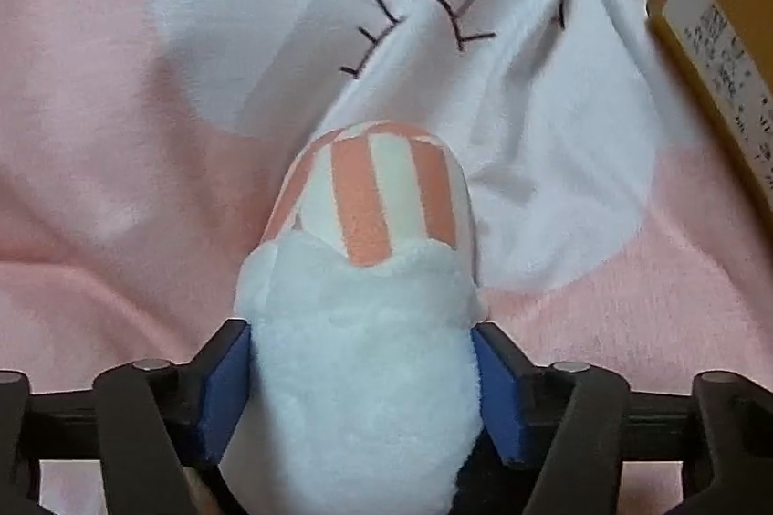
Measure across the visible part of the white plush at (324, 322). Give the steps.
Real size ≈ 4.9 cm
Opposite edges: (245, 318), (471, 330)
Apparent size = √((471 - 245)² + (330 - 318)²) = 226 px
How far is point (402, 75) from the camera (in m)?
0.202
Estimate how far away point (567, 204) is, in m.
0.198
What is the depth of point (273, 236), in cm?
16.0
